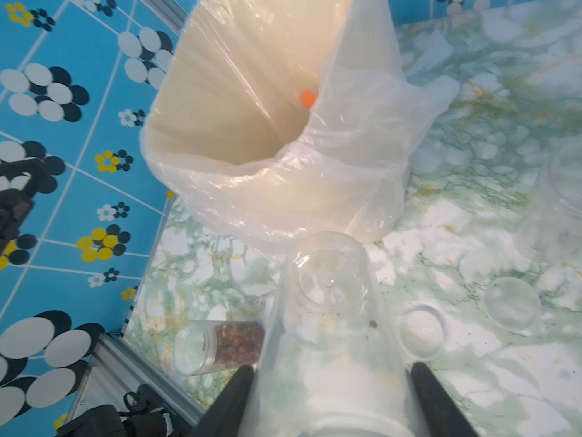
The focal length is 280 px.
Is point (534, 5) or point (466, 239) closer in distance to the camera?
point (466, 239)

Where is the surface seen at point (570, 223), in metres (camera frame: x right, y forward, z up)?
(0.217, 0.192, -0.004)

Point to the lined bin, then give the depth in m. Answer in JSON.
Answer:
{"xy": [218, 121], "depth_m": 0.344}

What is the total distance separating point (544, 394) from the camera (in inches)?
10.08

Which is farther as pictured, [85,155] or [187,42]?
[85,155]

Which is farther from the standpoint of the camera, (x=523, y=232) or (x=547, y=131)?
(x=547, y=131)

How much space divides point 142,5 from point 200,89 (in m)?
0.525

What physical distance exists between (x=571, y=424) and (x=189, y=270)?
603mm

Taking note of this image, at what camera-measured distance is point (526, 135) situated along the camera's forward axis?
33.0 centimetres

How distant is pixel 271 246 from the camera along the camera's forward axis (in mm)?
232

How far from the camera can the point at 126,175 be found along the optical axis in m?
0.707

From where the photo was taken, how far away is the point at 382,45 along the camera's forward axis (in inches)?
7.65

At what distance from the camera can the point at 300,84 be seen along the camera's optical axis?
36.3 cm

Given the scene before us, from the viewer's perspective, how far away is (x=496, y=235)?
318 millimetres

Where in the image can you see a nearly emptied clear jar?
(328, 297)

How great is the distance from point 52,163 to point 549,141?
33.22 inches

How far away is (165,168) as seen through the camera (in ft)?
0.825

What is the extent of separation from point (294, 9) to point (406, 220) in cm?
27.6

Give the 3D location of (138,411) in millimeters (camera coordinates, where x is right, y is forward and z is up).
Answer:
(-272, 534, -328)
